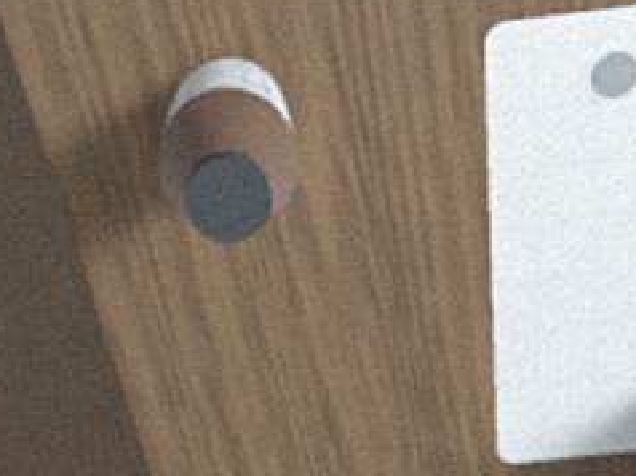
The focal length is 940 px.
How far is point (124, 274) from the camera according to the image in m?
0.51

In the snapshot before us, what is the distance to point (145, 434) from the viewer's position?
545 mm

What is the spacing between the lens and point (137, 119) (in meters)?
0.49

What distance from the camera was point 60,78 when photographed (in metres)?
0.48

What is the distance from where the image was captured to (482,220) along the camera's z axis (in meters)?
0.52

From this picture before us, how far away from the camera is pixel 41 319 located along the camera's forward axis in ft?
4.72

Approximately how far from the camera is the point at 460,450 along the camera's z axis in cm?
56.6
